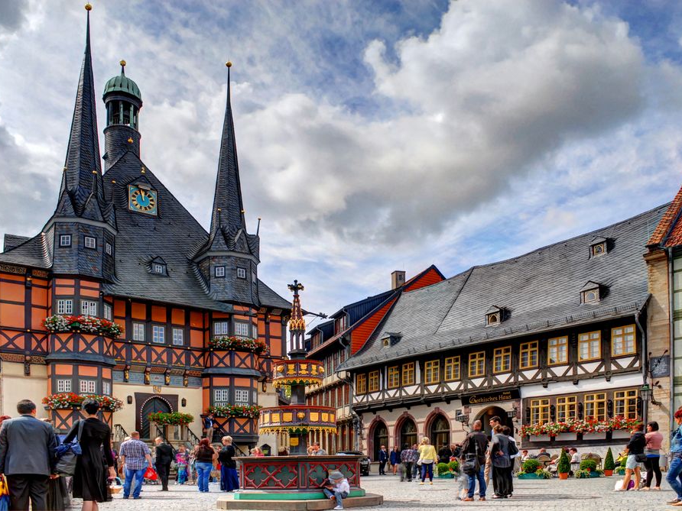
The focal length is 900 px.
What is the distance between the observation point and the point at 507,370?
34.3 meters

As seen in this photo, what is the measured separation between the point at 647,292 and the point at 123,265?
2433 centimetres

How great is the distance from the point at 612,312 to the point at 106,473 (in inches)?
892

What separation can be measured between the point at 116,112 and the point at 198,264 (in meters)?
12.1

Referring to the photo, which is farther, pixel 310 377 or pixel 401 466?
pixel 401 466

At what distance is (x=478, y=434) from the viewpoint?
16.7m

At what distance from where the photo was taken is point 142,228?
45.8 meters

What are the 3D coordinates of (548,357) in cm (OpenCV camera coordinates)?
(755, 370, 3258)

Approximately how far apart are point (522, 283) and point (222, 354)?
49.3 ft

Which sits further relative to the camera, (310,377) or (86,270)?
(86,270)

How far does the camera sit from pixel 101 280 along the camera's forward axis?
39480mm

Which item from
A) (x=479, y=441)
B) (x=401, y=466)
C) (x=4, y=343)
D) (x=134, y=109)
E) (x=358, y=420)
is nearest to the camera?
(x=479, y=441)

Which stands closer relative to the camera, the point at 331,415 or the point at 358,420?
the point at 331,415

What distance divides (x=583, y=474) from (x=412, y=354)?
43.4 ft

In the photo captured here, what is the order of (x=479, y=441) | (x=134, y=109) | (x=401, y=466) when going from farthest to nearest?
(x=134, y=109)
(x=401, y=466)
(x=479, y=441)

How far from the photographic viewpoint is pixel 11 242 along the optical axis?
142 ft

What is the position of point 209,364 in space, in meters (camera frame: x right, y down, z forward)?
(-6.37, 5.28, 43.44)

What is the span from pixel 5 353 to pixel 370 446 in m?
16.9

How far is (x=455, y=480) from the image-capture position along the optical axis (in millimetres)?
27748

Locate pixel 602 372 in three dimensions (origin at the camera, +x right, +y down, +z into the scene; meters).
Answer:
(8.84, 3.95, 30.24)

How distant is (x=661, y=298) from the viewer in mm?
28931

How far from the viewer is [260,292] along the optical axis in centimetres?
4704
